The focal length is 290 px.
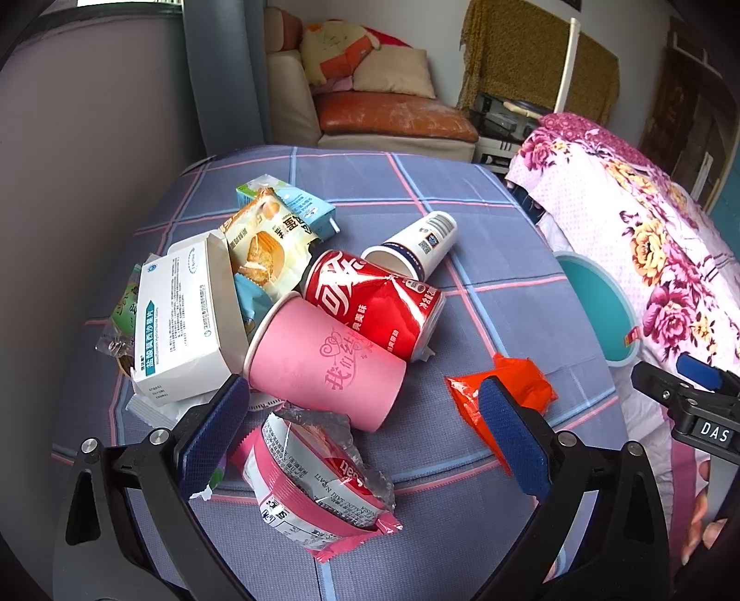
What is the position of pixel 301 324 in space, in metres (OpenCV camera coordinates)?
(-0.034, 0.013, 0.157)

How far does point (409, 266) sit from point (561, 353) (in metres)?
0.18

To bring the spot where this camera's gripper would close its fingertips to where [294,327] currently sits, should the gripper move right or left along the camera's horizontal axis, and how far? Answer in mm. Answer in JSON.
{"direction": "left", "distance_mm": 37}

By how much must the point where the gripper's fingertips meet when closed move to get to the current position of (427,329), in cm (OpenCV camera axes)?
(4.2, -1.7, 4.9)

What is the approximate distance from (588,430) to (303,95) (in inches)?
42.66

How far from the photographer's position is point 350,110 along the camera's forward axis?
0.89 m

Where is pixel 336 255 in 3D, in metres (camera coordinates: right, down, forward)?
(-0.018, -0.033, 0.203)

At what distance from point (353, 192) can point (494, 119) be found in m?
1.58

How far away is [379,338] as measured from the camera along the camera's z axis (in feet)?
0.64

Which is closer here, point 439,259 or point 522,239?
point 439,259

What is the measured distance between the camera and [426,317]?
0.18 metres

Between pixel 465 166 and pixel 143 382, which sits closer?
pixel 143 382

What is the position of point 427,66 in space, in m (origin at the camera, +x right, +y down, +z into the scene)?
(0.342, -1.230, 1.083)

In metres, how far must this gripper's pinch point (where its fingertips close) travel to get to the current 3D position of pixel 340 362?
0.03

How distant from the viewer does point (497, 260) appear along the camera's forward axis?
29.9cm

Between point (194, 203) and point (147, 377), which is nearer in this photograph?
point (147, 377)

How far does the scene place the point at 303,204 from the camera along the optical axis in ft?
0.93

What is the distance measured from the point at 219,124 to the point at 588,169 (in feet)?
3.07

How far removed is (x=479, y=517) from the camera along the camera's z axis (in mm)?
143

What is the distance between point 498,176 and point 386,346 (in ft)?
5.00

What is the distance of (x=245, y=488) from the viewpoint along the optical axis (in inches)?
5.90

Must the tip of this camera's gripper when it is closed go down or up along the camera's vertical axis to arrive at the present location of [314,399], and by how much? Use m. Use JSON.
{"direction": "down", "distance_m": 0.020}

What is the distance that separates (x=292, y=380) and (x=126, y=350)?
0.481ft

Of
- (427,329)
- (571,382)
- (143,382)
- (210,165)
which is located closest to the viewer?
(143,382)

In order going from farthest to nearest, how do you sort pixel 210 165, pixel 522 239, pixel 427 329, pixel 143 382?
1. pixel 210 165
2. pixel 522 239
3. pixel 427 329
4. pixel 143 382

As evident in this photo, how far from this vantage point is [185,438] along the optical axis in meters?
0.06

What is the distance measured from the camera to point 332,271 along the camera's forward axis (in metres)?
0.20
